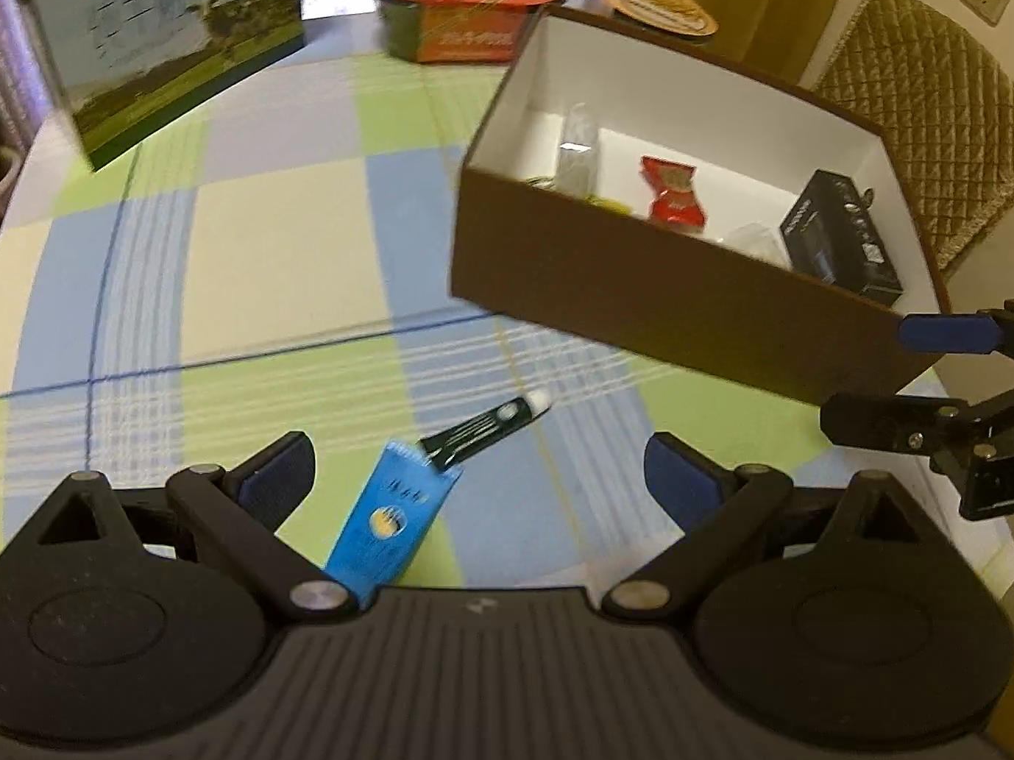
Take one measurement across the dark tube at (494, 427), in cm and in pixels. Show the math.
Real span ≈ 7.9 cm
Endpoints: (427, 457), (549, 403)
Span in the image = √((549 − 427)² + (457 − 403)²) = 133 px
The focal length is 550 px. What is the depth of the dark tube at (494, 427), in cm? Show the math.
Distance from the camera = focal length × real span / span in the image = 550 × 7.9 / 133 = 32.7 cm
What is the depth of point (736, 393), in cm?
35.2
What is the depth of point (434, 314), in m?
0.363
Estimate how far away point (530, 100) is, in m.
0.494
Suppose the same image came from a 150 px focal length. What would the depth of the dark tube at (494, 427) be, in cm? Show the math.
Distance from the camera = focal length × real span / span in the image = 150 × 7.9 / 133 = 8.9 cm
